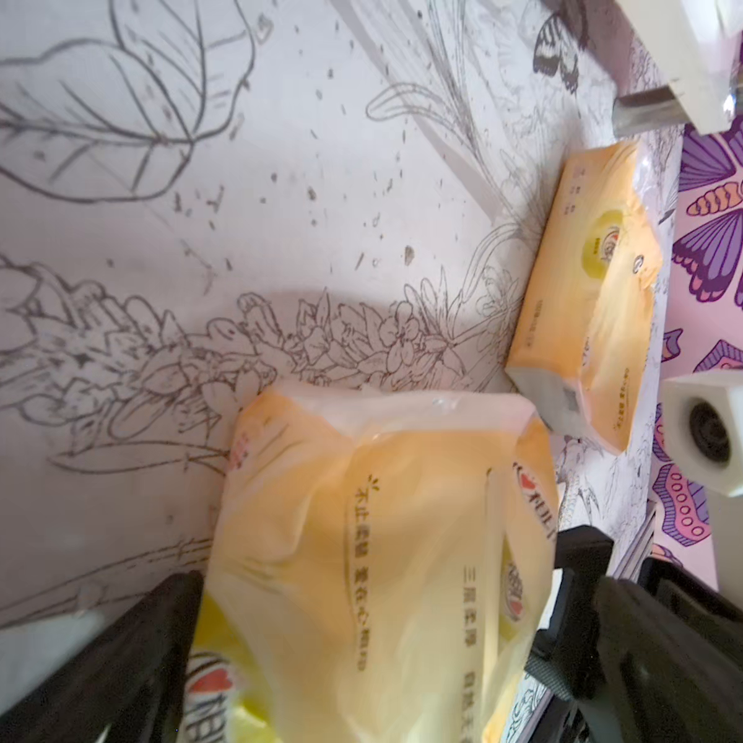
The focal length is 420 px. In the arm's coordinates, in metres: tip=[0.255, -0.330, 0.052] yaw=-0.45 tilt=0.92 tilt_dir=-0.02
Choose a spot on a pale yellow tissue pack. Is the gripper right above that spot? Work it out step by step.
Pale yellow tissue pack: at (584, 326)
Where the gripper would land: (301, 541)
Gap right in the image ≈ 0.123 m
Gap up in the image ≈ 0.054 m
Image right, in the arm's axes = (cos(yaw), sin(yaw)) = (cos(-0.45), sin(-0.45)) = (0.900, -0.435)
Image up, in the arm's axes = (-sin(yaw), cos(yaw)) = (0.435, 0.900)
Move = gap right × image right + gap up × image up = 0.123 × (0.900, -0.435) + 0.054 × (0.435, 0.900) = (0.134, -0.005) m
Goal = tip + move = (0.255, -0.330) + (0.134, -0.005) = (0.389, -0.335) m
Length of the move = √(0.134² + (-0.005)²) = 0.134 m
Lined up (within 0.02 m)? 0.134 ≥ 0.02, so no
